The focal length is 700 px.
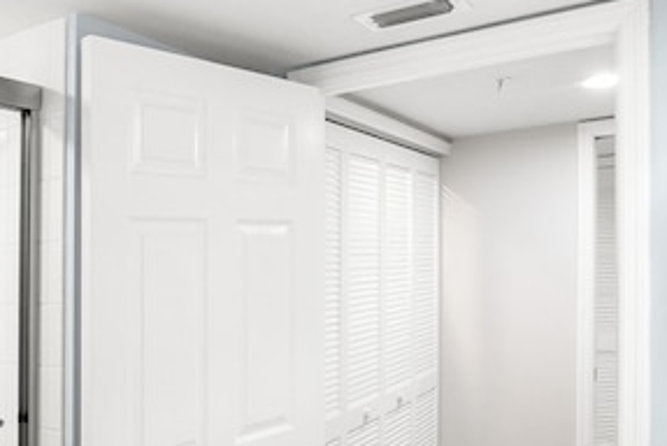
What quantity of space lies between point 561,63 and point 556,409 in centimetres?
199

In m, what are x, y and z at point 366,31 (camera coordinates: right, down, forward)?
(0.08, -0.57, 2.22)

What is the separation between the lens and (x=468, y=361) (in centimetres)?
403

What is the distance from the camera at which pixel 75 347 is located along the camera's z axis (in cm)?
175

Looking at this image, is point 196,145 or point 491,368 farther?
point 491,368

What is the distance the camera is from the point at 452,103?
3.15 m

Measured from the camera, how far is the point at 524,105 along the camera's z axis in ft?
10.8

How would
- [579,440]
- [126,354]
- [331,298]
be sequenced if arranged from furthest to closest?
1. [579,440]
2. [331,298]
3. [126,354]

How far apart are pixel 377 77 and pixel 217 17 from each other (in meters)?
0.64

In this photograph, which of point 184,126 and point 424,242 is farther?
point 424,242

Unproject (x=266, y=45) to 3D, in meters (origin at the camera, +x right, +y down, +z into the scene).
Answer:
(-0.23, -0.57, 2.31)

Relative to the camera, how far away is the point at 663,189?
1961 mm

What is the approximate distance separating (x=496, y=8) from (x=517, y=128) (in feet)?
6.30

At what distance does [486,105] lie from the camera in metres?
3.24

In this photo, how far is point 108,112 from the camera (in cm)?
173

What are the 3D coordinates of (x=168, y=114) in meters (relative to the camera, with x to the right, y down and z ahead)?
(-0.45, -0.29, 1.88)

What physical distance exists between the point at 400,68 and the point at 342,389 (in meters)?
1.28

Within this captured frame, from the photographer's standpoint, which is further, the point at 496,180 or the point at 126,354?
the point at 496,180

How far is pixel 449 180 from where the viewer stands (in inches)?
162

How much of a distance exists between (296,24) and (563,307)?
7.79 ft

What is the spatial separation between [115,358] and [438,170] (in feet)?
8.87

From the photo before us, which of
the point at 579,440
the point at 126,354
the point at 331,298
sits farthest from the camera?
the point at 579,440

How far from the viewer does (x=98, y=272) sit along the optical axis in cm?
168
